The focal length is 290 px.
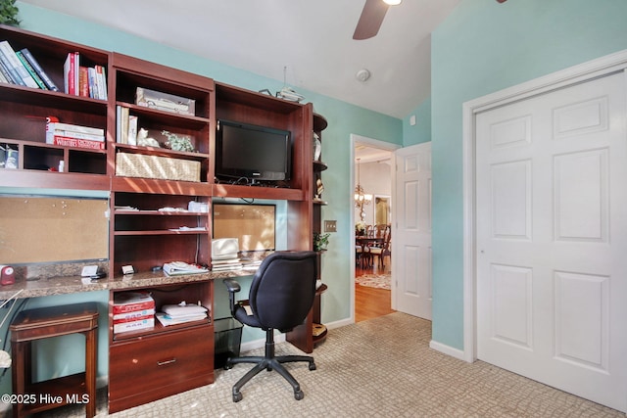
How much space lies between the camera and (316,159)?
3.00m

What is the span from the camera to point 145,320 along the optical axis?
2025mm

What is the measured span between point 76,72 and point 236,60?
4.18ft

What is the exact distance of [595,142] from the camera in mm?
1995

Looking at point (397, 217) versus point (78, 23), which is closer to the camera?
point (78, 23)

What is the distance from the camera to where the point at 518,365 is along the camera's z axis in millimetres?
2350

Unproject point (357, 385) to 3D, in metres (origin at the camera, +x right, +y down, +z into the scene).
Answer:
(0.33, 1.33, 2.20)

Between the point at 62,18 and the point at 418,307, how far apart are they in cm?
443

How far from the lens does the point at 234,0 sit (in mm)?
2217

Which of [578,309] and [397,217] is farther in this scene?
[397,217]

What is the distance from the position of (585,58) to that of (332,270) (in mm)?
2782

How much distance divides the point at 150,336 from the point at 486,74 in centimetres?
333

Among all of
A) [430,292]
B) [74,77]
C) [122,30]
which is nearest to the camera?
[74,77]

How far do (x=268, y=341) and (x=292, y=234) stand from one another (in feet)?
3.38

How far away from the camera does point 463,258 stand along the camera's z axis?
8.61ft

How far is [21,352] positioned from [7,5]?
207 cm

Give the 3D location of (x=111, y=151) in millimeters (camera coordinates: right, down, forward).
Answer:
(-1348, -385, 1945)

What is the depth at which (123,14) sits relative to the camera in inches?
84.8

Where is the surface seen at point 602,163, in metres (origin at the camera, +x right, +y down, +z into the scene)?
(1.95, -0.30, 1.97)

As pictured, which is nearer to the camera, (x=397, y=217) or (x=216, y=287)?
(x=216, y=287)

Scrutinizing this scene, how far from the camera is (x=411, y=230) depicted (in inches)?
152

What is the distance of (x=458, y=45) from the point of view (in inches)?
106

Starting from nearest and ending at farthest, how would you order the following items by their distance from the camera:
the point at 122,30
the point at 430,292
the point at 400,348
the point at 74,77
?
1. the point at 74,77
2. the point at 122,30
3. the point at 400,348
4. the point at 430,292
